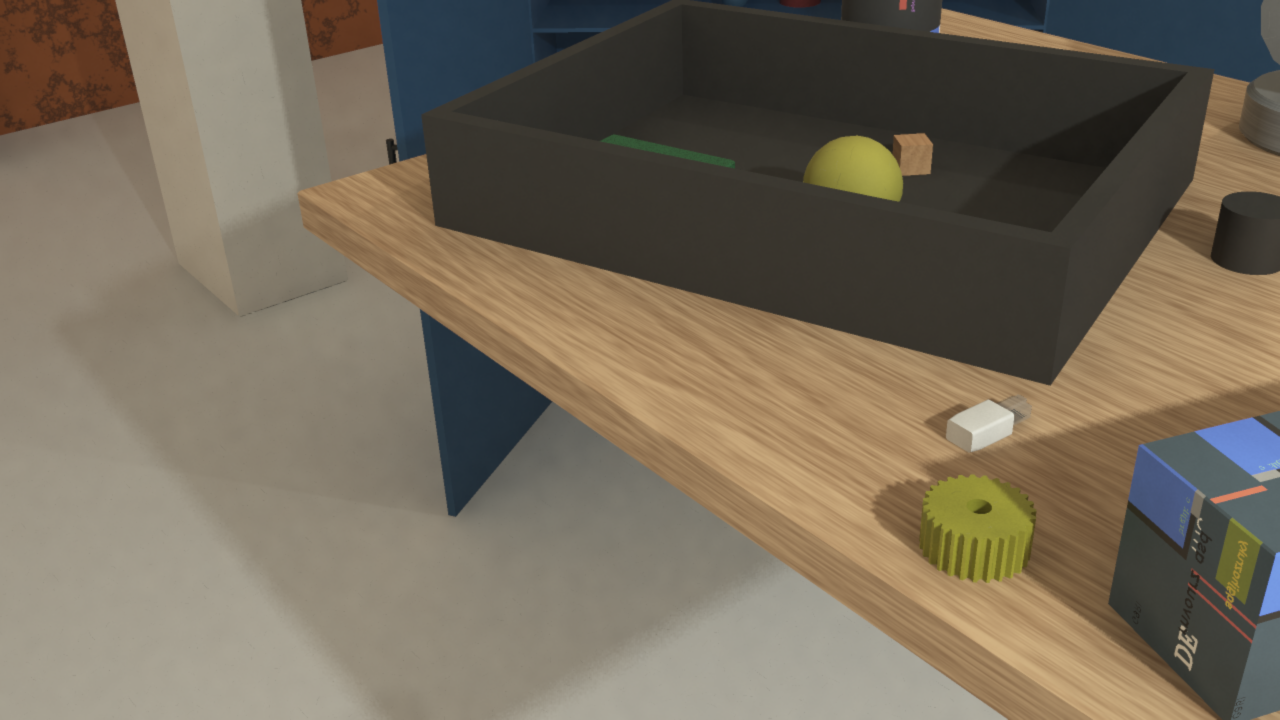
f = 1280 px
**Compared with the gear at (x=977, y=528), is the spot at pixel (x=949, y=29) closer to the camera?**
Nope

**Work out how far the spot at pixel (x=757, y=0) is from the camera's viewpoint. Report lengths in cm. Leave out the unit.**
210.8

**Please determine how far apart the plug at (x=987, y=422) and the spot at pixel (x=1279, y=596) are. Report lengths in cm. Leave out the unit.**
18.6

**From this vantage point, how far off is the cube at (x=913, y=153)? Report lengths in cm. Leave out the unit.**
85.8

**Need depth of the cylinder at (x=1248, y=233) from the camera. Report lengths in cm. Leave out the unit.**
71.9

**Tell which is farther away: the spot at pixel (x=852, y=629) or the plug at (x=987, y=422).**
spot at pixel (x=852, y=629)

